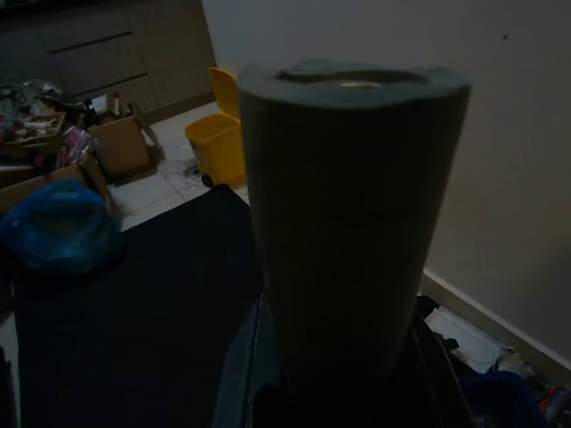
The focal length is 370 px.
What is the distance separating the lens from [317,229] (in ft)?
0.19

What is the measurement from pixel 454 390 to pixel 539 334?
0.93m

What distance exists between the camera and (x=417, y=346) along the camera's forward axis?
74 millimetres

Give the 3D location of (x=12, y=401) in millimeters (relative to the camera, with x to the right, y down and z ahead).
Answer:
(-747, 515, 969)

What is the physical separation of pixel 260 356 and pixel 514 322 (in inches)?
37.66

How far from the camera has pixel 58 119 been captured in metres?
1.47

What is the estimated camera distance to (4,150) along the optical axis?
1286 mm

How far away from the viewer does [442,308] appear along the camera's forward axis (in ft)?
3.22

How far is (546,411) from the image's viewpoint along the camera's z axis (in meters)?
0.72

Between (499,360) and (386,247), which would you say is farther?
(499,360)

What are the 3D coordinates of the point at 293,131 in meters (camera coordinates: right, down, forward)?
(0.001, -0.011, 0.051)

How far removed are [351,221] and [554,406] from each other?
93.2 centimetres

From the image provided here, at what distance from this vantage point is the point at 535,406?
530 mm

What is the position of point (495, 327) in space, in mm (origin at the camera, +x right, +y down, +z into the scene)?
(502, 281, 869)

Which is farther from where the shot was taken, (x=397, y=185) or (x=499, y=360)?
(x=499, y=360)

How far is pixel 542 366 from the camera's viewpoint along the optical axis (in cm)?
80.0

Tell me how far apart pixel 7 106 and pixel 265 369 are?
213.0cm

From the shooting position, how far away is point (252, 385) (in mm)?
67

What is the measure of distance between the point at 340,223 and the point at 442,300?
3.418ft
